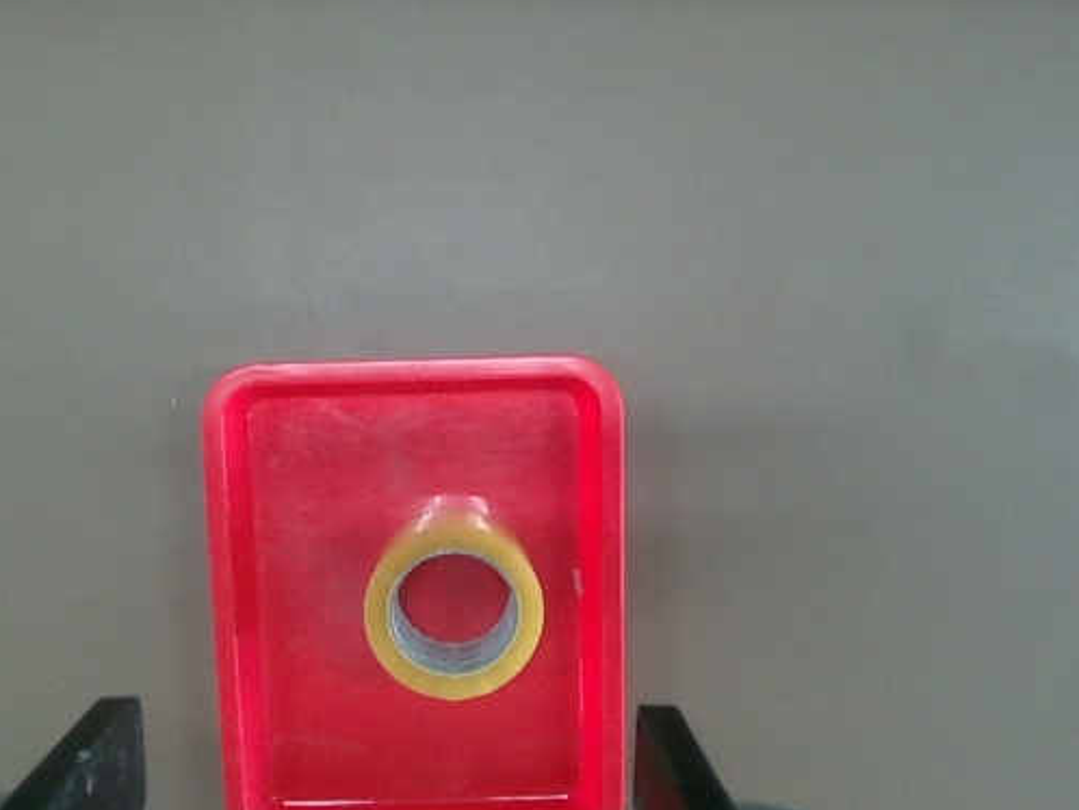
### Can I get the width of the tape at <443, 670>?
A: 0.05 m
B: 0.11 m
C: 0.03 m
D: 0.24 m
B: 0.11 m

